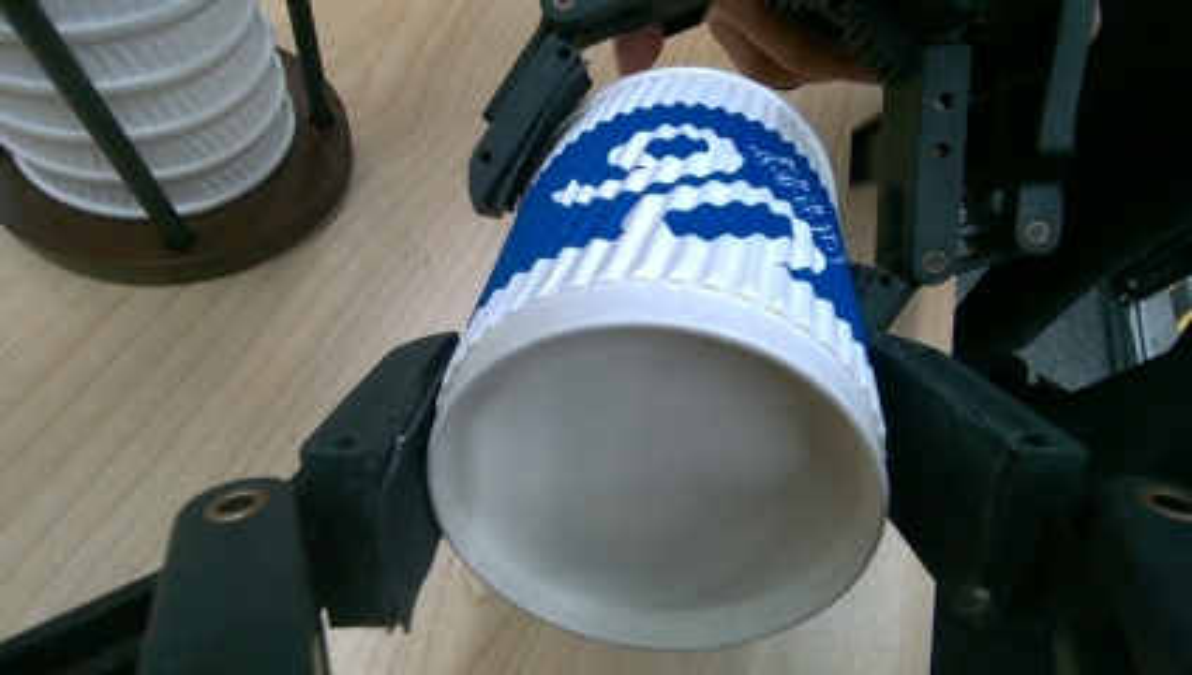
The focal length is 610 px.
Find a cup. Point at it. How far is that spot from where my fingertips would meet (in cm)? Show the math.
Where the fingertips would meet: pixel (648, 378), depth ~ 11.4 cm
Cup: pixel (659, 473), depth ~ 7.2 cm
Ahead = object depth - fingertip depth = 7.2 - 11.4 = -4.2 cm
Right of the fingertips ~ -0.2 cm
Down from the fingertips ~ 0.9 cm
Total distance = sqrt(ahead**2 + right**2 + down**2) = sqrt((-4.2)**2 + (-0.2)**2 + 0.9**2) = 4.3 cm
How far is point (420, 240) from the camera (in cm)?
21.1
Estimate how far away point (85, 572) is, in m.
0.146
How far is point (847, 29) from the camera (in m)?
0.129
